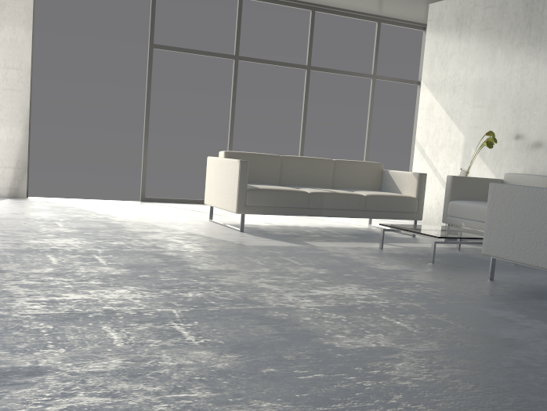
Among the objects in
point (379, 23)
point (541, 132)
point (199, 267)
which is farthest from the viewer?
point (379, 23)

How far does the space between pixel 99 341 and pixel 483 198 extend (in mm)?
4927

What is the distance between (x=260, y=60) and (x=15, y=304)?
6114mm

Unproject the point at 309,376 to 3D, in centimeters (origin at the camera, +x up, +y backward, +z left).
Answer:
(-52, -211, -11)

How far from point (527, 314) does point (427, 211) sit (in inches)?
185

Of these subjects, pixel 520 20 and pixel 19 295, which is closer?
pixel 19 295

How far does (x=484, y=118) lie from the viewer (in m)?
7.17

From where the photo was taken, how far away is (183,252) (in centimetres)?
441

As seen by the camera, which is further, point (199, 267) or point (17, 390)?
point (199, 267)

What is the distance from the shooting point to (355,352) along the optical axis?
241cm

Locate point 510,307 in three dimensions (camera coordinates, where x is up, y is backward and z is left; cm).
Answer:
(-51, -343, -118)

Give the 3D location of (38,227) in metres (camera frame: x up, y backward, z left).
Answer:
(-0.16, -5.07, 1.72)

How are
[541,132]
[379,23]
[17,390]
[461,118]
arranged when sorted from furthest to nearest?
1. [379,23]
2. [461,118]
3. [541,132]
4. [17,390]

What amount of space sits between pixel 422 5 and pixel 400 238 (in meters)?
3.37

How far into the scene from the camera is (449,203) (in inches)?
249

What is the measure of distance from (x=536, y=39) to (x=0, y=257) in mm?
5199

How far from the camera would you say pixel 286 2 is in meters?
8.45

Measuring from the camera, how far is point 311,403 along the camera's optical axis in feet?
6.15

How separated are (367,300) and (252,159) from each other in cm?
319

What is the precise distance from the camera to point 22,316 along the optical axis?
2544mm

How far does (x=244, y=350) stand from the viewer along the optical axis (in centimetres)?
232

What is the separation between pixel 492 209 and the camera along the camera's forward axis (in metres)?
4.16

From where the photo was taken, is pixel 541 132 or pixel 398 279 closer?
pixel 398 279
